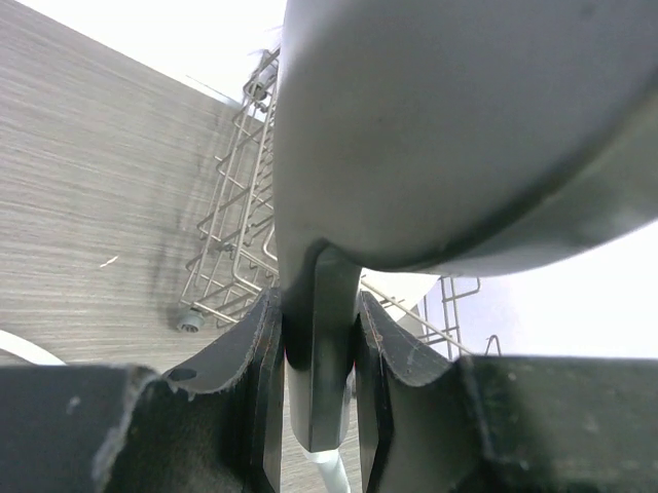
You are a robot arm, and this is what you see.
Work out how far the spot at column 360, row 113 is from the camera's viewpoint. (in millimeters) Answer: 83
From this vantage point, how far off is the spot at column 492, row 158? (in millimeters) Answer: 67
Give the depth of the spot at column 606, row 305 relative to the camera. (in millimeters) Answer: 714
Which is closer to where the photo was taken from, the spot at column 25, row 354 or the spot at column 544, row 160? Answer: spot at column 544, row 160
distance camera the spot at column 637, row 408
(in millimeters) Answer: 32
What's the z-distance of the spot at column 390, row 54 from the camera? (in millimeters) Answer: 76
